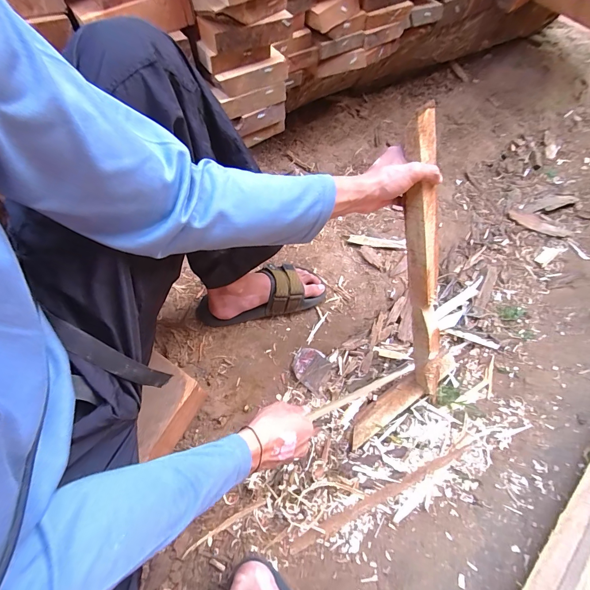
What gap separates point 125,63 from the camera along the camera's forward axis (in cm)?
30.3

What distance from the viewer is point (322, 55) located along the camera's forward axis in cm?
71.1

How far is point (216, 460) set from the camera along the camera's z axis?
36.8cm

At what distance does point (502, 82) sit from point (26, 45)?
1377 millimetres

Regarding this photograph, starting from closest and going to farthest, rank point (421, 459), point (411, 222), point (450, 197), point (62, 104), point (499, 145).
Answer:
point (62, 104) < point (411, 222) < point (421, 459) < point (450, 197) < point (499, 145)

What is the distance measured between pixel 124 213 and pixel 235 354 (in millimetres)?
420

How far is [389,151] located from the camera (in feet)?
1.570

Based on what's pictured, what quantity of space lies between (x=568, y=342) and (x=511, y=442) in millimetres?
284

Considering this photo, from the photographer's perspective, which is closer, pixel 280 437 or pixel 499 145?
pixel 280 437

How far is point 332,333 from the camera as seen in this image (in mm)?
724

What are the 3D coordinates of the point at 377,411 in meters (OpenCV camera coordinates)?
(0.168, 0.237, 0.680)

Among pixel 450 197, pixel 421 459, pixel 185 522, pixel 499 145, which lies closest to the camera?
pixel 185 522

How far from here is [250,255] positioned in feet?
1.841

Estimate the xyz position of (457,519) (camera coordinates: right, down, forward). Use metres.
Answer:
(0.274, 0.377, 0.561)

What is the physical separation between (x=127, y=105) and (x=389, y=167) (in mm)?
315

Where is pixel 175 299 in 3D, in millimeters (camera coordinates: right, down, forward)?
(-258, 9, 722)

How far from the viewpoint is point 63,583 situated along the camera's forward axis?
9.86 inches

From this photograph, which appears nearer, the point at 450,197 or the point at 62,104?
the point at 62,104

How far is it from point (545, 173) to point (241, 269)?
1038 millimetres

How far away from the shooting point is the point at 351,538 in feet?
1.917

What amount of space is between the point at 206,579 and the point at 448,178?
43.89 inches

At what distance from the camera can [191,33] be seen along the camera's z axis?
501 millimetres

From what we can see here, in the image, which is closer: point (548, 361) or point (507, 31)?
point (548, 361)
